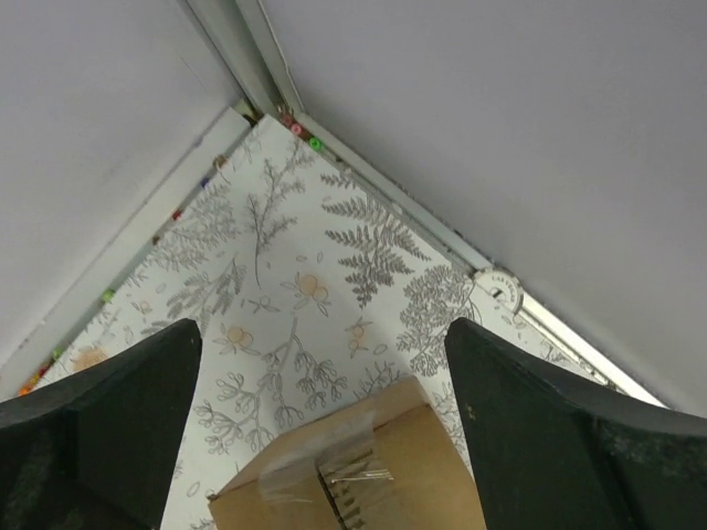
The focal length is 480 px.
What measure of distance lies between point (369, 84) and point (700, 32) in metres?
0.145

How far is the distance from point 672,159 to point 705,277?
0.056 meters

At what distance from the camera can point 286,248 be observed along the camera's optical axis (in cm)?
31.5

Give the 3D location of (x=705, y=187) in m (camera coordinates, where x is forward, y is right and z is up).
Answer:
(0.127, 0.090, 0.020)

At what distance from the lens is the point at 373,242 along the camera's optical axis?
0.311 metres

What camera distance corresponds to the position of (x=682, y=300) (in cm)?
18.4

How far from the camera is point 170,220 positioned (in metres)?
0.329

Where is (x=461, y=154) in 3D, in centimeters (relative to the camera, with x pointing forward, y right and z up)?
(21.5, 4.7, 4.9)

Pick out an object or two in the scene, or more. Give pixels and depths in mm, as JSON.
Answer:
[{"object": "express box", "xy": [371, 476], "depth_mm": 172}]

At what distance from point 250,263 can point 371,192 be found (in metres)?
0.094

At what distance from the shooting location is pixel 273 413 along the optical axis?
30.1 centimetres

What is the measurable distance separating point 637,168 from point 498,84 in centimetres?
4.7

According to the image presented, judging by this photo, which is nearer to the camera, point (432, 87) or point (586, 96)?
point (586, 96)

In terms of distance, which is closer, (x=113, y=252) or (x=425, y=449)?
(x=425, y=449)

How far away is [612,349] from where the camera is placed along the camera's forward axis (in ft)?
0.928

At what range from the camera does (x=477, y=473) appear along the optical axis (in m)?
0.121

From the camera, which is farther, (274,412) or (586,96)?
(274,412)

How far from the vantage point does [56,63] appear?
0.208 metres
